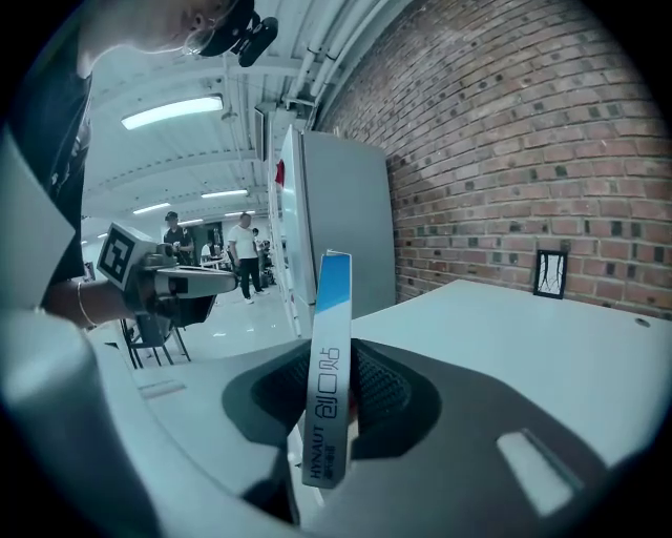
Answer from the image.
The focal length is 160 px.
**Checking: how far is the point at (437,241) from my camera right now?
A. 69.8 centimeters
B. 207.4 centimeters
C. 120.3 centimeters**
A

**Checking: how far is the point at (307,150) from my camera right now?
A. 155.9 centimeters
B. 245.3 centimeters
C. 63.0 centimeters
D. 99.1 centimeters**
C

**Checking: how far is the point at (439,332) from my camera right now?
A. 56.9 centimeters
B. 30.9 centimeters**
B

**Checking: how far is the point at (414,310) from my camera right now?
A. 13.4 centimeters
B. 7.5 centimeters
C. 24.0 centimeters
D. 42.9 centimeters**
D

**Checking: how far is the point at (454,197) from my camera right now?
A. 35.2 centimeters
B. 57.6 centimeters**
B

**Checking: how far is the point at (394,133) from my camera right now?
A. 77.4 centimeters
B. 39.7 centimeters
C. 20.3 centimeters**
A

